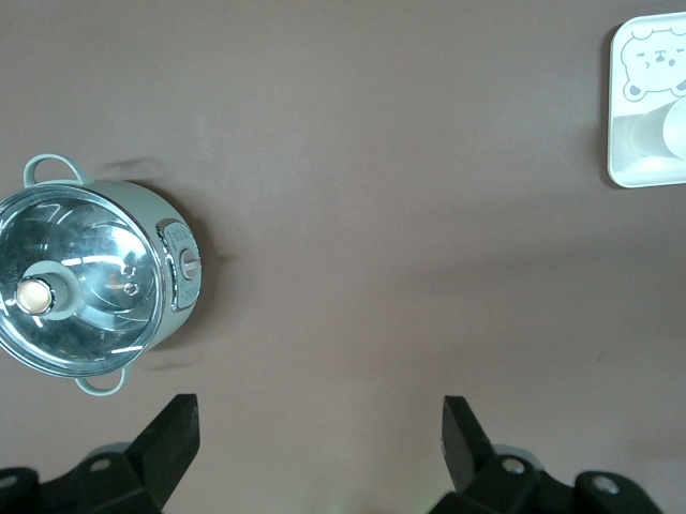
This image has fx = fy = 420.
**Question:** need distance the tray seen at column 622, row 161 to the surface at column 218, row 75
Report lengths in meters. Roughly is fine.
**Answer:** 0.58 m

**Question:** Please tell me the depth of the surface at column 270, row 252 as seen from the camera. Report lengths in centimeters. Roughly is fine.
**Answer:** 62 cm

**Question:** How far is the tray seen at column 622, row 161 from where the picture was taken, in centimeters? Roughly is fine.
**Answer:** 58 cm

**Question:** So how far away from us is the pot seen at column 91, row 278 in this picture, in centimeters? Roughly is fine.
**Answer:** 56 cm

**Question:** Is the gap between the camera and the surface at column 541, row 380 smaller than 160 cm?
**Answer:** Yes

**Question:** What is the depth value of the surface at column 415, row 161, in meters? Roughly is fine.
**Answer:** 0.59 m

